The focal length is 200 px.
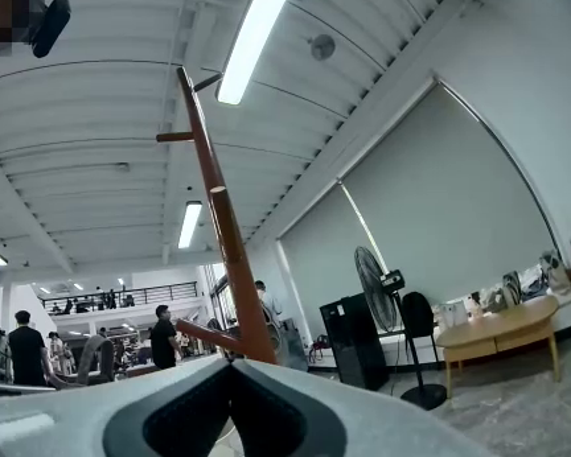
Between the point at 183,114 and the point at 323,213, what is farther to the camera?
the point at 323,213

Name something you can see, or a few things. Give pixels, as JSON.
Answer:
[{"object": "stand", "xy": [221, 239]}]

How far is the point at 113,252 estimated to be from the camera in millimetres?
2745

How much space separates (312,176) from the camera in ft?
9.941

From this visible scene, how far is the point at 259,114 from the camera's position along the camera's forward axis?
1.974 meters

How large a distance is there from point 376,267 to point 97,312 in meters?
4.895

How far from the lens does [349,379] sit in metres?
1.763

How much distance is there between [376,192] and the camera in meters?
2.536

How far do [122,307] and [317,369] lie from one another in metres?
3.869

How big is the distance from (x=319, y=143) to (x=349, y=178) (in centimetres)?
63.2

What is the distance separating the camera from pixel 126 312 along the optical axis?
287.6cm

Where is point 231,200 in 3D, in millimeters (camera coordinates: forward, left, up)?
(3003, 803, 451)

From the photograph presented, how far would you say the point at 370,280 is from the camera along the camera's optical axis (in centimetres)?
160.2

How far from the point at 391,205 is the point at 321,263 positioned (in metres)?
1.345

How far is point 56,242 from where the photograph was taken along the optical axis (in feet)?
6.046

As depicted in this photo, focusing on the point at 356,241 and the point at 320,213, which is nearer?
the point at 356,241

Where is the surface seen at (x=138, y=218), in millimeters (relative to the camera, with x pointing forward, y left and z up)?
(2425, 2115, 218)

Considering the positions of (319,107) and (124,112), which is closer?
(124,112)
